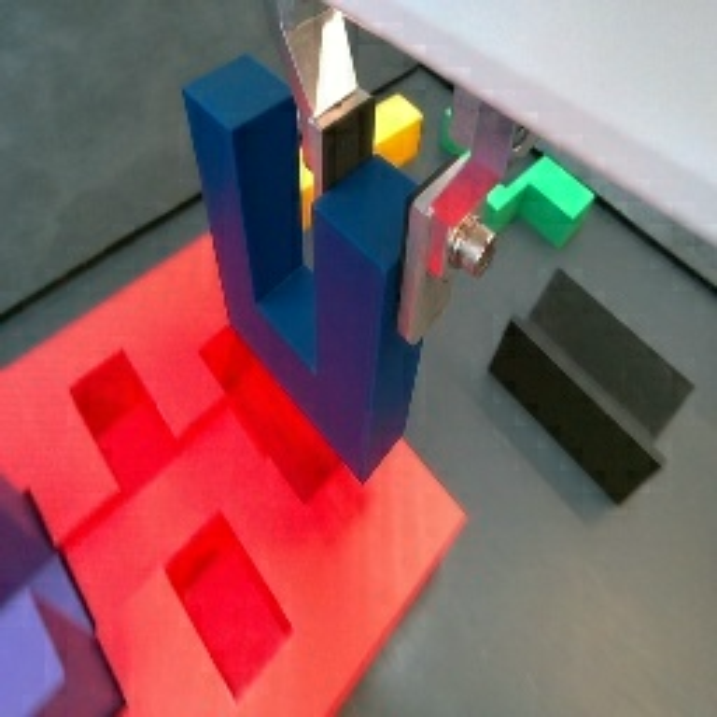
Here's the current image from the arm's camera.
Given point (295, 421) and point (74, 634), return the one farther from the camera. point (295, 421)
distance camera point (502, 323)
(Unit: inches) 15.0 inches
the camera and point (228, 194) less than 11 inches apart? yes
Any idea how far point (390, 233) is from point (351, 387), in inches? 2.1 inches
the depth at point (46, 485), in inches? 9.0 inches
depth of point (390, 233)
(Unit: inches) 5.1 inches
